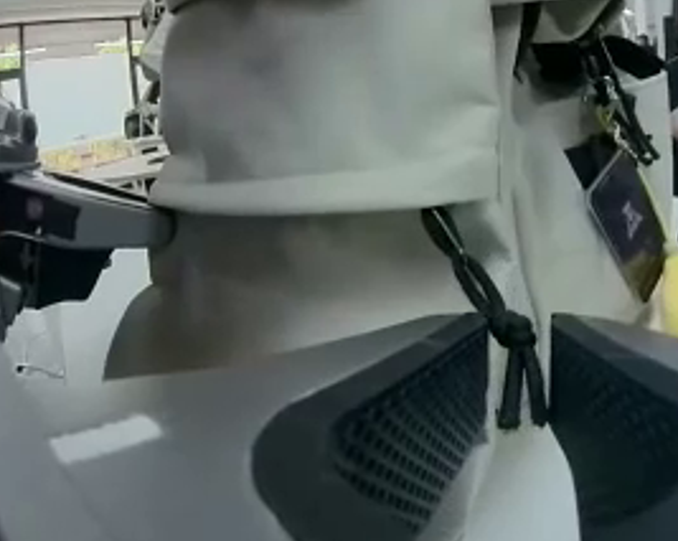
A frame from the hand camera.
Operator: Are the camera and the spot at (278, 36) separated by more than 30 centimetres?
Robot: no
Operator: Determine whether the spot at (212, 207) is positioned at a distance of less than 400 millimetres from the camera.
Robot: yes
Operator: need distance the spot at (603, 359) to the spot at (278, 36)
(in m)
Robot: 0.170 metres
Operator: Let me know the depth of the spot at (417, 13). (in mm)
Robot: 113 millimetres
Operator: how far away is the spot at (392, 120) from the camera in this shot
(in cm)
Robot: 13.0 centimetres
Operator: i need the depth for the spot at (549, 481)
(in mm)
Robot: 166 millimetres
